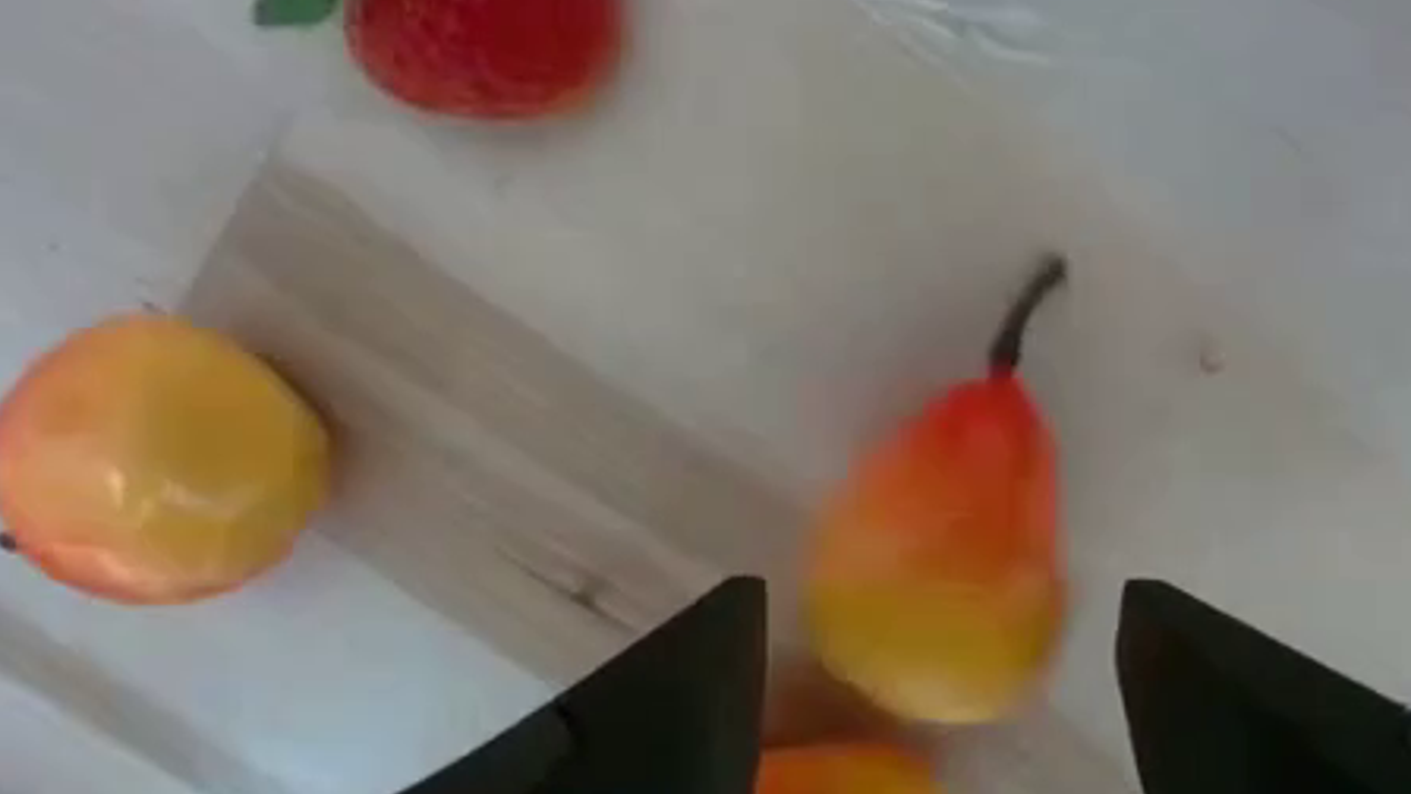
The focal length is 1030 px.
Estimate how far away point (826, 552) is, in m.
0.114
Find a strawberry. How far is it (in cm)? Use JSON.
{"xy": [486, 11], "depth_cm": 9.7}
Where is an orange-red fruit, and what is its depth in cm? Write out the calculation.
Pixel: (159, 445)
Edges: (65, 582), (240, 348)
Size in pixels = √((240 − 65)² + (582 − 348)²) = 292 px
Physical size ≈ 2.9 cm
Distance = focal length × physical size ÷ size in pixels = 1030 × 2.9 ÷ 292 = 10.2 cm
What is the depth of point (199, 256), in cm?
11.9
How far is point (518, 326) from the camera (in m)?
0.121
